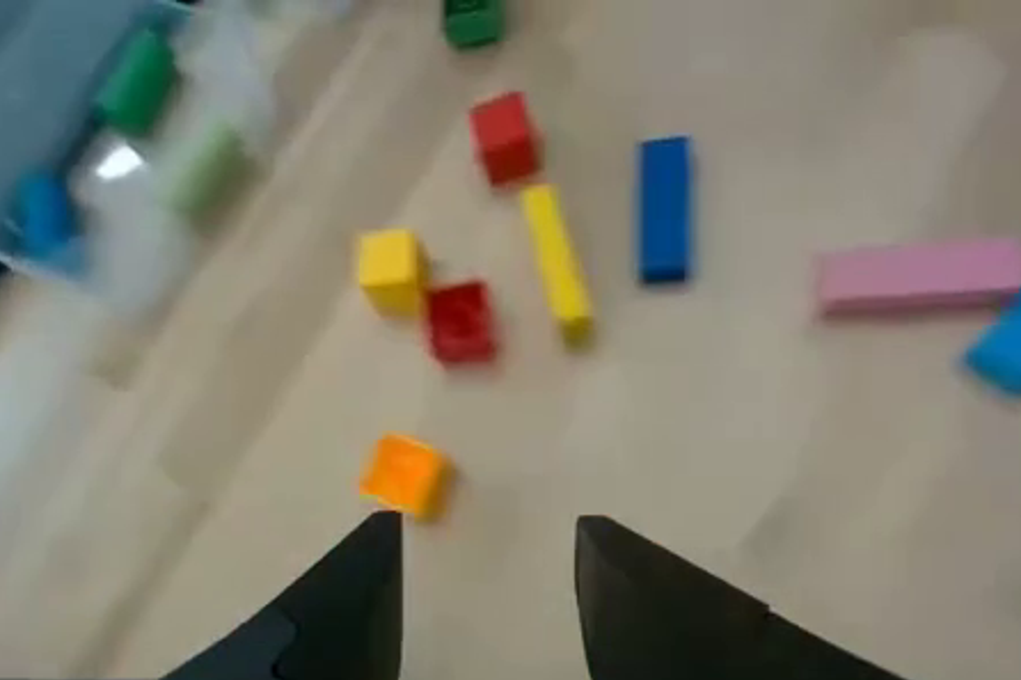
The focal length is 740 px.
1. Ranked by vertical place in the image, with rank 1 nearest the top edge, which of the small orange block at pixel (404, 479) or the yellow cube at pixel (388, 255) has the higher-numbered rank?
The small orange block.
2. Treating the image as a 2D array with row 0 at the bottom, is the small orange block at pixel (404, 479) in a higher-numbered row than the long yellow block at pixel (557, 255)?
No.
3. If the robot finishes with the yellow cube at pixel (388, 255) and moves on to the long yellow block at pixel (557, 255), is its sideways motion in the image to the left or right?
Right.
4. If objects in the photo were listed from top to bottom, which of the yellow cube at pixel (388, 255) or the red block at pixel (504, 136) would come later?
The yellow cube.
